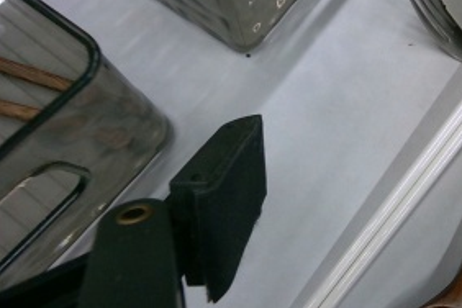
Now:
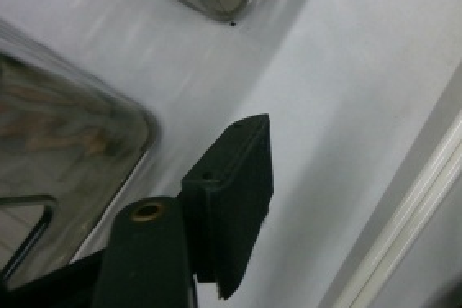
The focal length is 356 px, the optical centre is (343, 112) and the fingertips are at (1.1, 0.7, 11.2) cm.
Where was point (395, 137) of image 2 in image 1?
[373, 162]
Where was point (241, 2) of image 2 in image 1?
[258, 39]
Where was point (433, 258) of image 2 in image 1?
[396, 267]
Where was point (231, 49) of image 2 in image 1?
[244, 76]
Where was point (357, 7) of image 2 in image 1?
[351, 55]
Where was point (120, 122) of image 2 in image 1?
[143, 123]
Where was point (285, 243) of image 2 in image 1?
[270, 245]
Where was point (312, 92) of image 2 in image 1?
[308, 118]
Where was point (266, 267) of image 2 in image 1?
[250, 268]
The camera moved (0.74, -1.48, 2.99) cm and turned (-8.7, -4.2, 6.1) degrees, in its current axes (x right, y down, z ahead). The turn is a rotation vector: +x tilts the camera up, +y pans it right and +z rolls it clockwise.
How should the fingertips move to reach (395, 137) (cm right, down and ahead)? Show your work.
In image 1: (373, 162)
Lens distortion: small
With the camera's turn undone = (373, 162) rotated by (8.7, 4.2, -6.1) degrees = (401, 103)
Disparity in y = 103 - 137 = -34 px
Pixels from centre = 103 - 112 = -9 px
Depth = (focal length * move down - pixels from centre * move ahead) / disparity = (356 * (-1.48) - (-9) * 2.99) / (-34) = (-526.88 - (-26.91)) / (-34) = -499.97 / (-34) = 14.7 cm
Right of the camera = (x - centre x) * depth / focal length = (395 - 343) * 14.7 / 356 = 2.1 cm
Down from the camera = (y - centre y) * depth / focal length = (137 - 112) * 14.7 / 356 = 1.0 cm
Offset = (right, down, depth) - fingertips = (2.1, 1.0, 14.7) - (1.1, 0.7, 11.2) = (1.0, 0.3, 3.5) cm
Is that point where the fingertips would close? no
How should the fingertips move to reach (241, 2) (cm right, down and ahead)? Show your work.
In image 1: (258, 39)
Lens distortion: small
With the camera's turn undone = (258, 39) rotated by (8.7, 4.2, -6.1) degrees = (272, -9)
Disparity in x = 272 - 241 = 31 px
Pixels from centre = 272 - 343 = -71 px
Depth = (focal length * move right - pixels from centre * move ahead) / disparity = (356 * 0.74 - (-71) * 2.99) / 31 = (263.44 - (-212.29)) / 31 = 475.73 / 31 = 15.3 cm
Right of the camera = (x - centre x) * depth / focal length = (241 - 343) * 15.3 / 356 = -4.4 cm
Down from the camera = (y - centre y) * depth / focal length = (2 - 112) * 15.3 / 356 = -4.7 cm
Offset = (right, down, depth) - fingertips = (-4.4, -4.7, 15.3) - (1.1, 0.7, 11.2) = (-5.5, -5.4, 4.1) cm
Is that point where the fingertips would close? no
